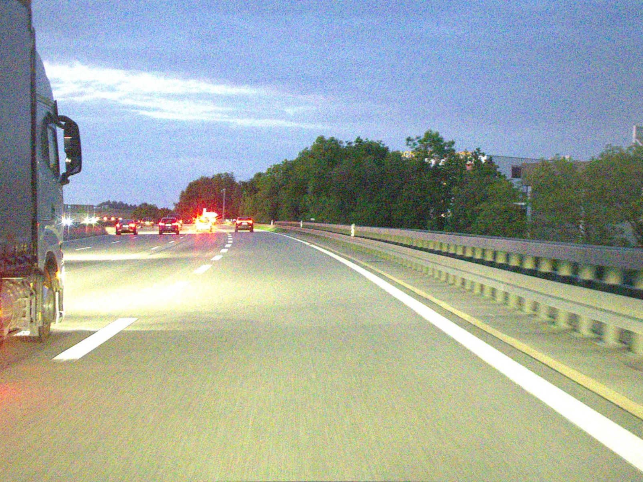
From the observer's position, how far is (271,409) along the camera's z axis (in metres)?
10.6

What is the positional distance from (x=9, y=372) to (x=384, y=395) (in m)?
3.96

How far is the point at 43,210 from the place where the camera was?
51.4 ft

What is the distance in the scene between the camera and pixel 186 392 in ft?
38.1

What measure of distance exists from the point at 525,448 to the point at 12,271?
25.8ft

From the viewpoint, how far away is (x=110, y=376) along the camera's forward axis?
12.8 metres

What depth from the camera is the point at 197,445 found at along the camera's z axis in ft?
29.3

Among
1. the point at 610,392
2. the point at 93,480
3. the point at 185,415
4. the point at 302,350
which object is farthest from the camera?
the point at 302,350

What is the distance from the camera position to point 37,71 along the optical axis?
52.2ft

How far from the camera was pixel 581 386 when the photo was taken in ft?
39.2

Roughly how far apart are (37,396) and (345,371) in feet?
10.3

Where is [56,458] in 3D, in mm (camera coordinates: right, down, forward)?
(-1649, 1345, 8563)

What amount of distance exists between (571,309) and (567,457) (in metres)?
9.44

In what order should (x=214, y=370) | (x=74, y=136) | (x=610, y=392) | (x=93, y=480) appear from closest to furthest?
(x=93, y=480)
(x=610, y=392)
(x=214, y=370)
(x=74, y=136)

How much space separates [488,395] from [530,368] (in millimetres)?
1993

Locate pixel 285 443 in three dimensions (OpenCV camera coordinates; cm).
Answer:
(-23, 131, 894)

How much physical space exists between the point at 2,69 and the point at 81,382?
10.6 ft

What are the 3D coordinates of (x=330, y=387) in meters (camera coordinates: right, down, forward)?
(0.08, 1.26, 11.97)

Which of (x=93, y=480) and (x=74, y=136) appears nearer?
(x=93, y=480)

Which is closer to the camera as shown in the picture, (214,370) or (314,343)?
(214,370)

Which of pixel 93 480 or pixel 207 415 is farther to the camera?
pixel 207 415

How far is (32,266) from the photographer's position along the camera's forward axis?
1495cm

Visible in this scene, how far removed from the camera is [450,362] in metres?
13.9
